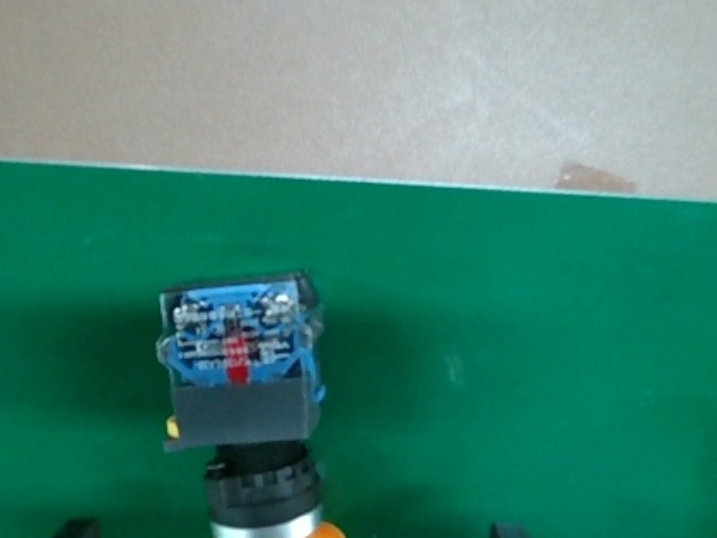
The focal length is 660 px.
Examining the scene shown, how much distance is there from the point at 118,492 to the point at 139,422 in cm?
2.2

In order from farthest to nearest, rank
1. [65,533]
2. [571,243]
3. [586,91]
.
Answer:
[586,91] > [571,243] > [65,533]

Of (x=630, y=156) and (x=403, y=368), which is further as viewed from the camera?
(x=630, y=156)

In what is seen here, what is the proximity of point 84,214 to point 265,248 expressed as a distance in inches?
1.97

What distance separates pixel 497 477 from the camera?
7.05 inches

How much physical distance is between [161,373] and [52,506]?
51 millimetres

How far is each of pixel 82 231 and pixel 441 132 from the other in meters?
0.130

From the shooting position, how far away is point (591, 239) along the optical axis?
0.174 meters

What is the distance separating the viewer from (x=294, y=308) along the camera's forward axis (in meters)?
0.141

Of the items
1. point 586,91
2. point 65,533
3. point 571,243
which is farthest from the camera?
point 586,91

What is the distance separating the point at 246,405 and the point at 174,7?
16.6 centimetres

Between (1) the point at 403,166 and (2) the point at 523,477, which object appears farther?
(1) the point at 403,166

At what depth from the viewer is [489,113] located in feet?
0.794

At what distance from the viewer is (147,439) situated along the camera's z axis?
181mm

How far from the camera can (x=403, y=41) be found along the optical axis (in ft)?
0.792

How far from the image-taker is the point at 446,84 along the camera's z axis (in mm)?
242

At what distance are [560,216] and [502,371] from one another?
0.044m

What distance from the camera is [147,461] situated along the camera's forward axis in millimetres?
181

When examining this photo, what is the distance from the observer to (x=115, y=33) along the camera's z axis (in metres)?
0.243

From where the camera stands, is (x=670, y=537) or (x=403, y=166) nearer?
(x=670, y=537)

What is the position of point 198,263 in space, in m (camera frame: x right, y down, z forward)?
(-0.043, -0.001, 0.177)

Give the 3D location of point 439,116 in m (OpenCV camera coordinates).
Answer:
(0.029, -0.055, 0.243)

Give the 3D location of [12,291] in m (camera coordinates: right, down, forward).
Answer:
(-0.095, 0.006, 0.179)
